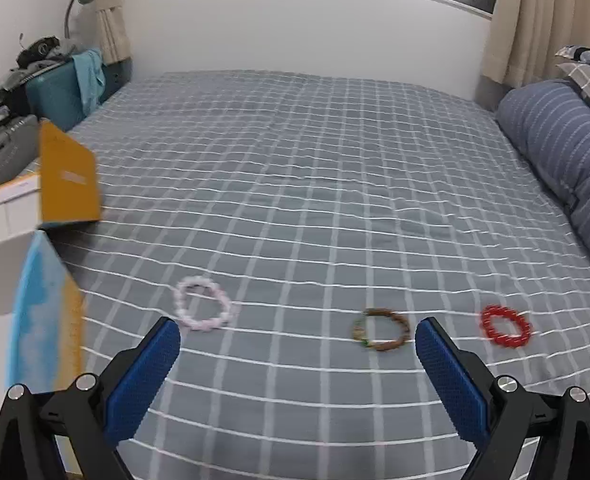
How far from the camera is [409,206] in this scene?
0.486 meters

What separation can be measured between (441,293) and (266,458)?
0.276 metres

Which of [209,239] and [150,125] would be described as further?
[150,125]

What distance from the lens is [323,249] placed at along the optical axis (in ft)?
1.291

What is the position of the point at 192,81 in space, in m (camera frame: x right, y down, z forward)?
(-0.377, -0.579, 0.910)

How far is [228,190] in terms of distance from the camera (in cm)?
49.4

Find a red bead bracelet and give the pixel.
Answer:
(506, 326)

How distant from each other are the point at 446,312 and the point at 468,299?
0.150 feet

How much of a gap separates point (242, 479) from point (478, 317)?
31.6 cm

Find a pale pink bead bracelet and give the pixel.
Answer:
[202,304]

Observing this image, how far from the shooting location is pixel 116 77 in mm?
942

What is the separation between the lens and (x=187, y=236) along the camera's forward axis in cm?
39.8

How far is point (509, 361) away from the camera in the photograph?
252 millimetres

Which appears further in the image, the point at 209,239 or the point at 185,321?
the point at 209,239

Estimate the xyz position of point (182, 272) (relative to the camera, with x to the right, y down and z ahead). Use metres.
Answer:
(-0.142, 0.040, 0.347)

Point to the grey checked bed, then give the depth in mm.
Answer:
(340, 196), 493 mm

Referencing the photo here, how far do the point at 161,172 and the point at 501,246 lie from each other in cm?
65.5

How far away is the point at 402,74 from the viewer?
906 mm

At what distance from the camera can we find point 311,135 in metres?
0.671

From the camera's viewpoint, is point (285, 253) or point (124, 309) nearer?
point (124, 309)
